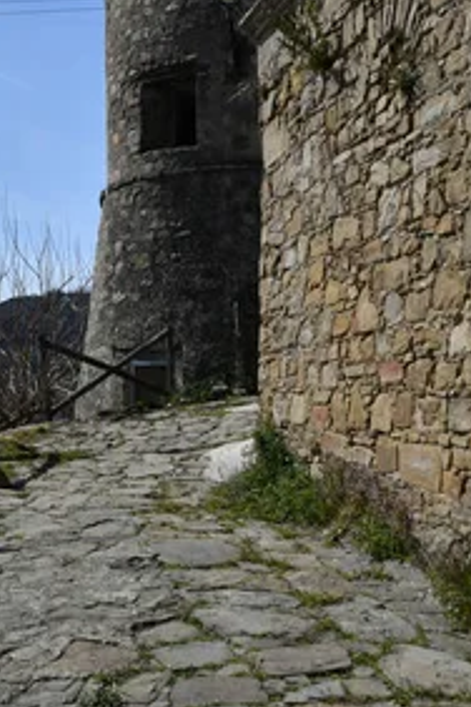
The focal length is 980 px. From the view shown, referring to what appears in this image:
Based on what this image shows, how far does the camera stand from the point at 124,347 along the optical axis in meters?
12.2

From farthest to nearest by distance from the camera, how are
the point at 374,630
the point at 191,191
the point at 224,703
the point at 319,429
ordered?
the point at 191,191, the point at 319,429, the point at 374,630, the point at 224,703

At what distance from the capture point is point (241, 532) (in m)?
5.20

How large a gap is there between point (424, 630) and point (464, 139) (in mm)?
1989

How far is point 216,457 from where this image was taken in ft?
22.9

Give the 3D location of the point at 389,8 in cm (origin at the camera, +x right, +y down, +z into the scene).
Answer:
(75, -168, 481)

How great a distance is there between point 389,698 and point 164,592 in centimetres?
133

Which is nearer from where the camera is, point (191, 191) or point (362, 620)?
point (362, 620)

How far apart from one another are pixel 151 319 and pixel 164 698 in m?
9.41

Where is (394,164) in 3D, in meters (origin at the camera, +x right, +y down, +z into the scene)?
(0.77, -0.92, 4.77)

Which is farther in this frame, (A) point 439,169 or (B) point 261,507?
(B) point 261,507

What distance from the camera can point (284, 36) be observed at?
5.97m

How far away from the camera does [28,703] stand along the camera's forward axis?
2.82 meters

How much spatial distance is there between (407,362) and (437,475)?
0.58m

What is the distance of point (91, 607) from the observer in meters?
3.79

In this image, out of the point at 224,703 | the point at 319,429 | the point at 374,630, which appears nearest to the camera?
the point at 224,703

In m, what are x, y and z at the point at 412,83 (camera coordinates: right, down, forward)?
(0.81, -1.24, 4.54)

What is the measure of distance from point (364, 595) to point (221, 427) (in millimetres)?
4715

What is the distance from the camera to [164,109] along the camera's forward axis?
12.9 metres

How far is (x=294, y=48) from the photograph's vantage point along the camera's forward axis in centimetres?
592

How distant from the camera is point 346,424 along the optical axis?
17.3 feet

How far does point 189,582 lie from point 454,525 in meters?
1.15

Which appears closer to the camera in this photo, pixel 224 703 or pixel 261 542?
pixel 224 703
